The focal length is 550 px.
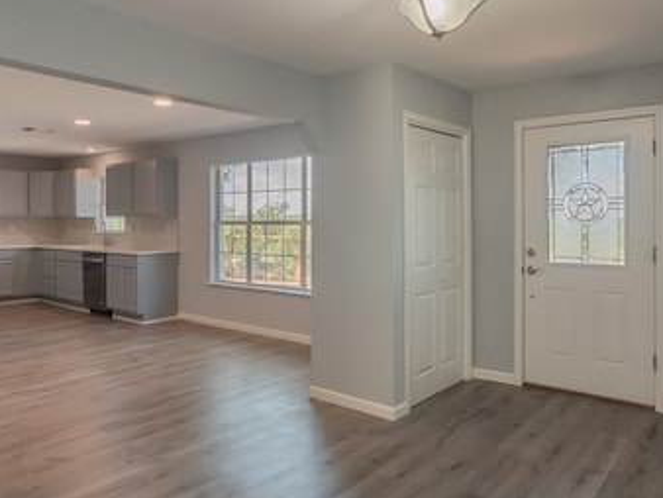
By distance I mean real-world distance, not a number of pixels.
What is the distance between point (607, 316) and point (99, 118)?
519cm

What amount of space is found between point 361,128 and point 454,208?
1.11m

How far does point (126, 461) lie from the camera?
318 centimetres

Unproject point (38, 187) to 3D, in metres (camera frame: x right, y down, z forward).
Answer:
(-4.81, -1.04, 9.17)

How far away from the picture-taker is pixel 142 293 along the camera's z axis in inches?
284

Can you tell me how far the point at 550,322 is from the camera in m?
4.33

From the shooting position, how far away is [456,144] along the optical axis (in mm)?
4487

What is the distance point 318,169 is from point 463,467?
7.39ft

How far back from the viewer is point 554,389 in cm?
435

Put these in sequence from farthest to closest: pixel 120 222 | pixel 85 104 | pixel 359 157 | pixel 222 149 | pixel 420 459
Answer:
pixel 120 222
pixel 222 149
pixel 85 104
pixel 359 157
pixel 420 459

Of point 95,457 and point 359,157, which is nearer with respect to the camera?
point 95,457

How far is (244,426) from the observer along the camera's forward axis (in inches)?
146

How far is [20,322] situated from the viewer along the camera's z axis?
7339 mm

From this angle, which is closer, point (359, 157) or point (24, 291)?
point (359, 157)

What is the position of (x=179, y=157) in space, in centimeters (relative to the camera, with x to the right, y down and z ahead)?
(-208, -127, 758)

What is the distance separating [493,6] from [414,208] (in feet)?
5.21

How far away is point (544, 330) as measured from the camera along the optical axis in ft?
14.3

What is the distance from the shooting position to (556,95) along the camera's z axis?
13.7ft

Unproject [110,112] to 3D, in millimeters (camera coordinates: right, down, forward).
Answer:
(-2209, -1382, 5540)

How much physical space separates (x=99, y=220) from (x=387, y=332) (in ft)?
22.1

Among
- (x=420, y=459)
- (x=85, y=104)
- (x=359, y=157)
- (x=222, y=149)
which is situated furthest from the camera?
(x=222, y=149)

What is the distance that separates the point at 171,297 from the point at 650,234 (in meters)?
5.80
